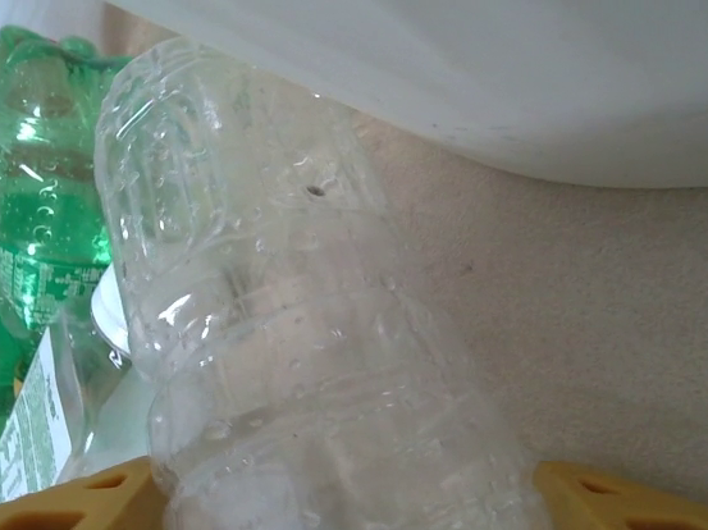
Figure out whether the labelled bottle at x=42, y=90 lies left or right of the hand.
left
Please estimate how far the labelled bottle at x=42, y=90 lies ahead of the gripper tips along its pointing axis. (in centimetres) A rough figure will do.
11 centimetres
